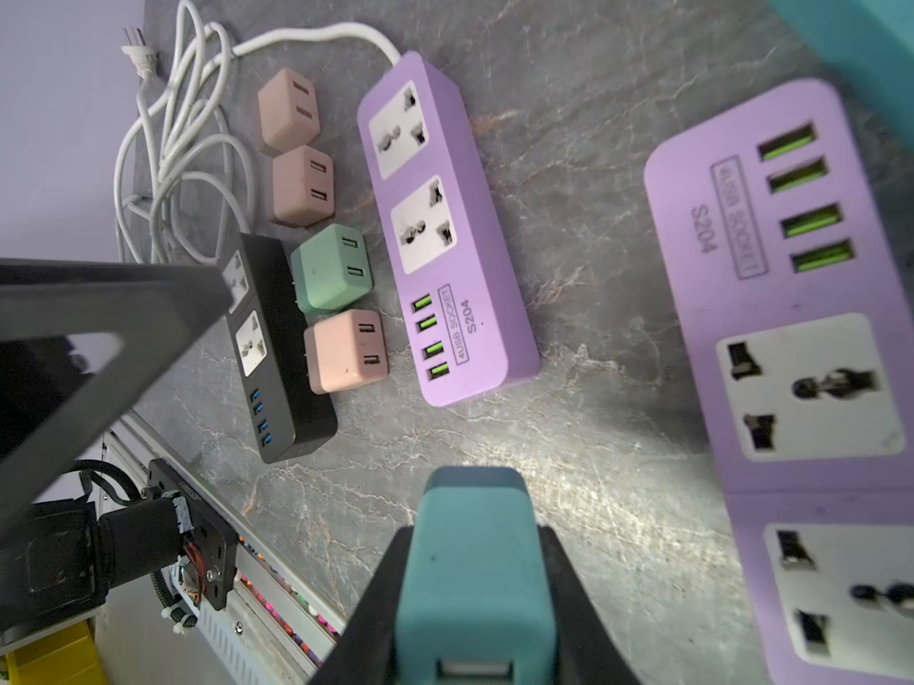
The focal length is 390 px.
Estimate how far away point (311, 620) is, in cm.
28.4
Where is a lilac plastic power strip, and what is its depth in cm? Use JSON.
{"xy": [761, 201], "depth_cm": 10.9}
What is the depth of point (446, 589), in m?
0.064
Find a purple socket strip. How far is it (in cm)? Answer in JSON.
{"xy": [475, 353], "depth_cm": 16.3}
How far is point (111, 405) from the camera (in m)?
0.097
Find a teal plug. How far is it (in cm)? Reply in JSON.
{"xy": [475, 626], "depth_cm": 6.0}
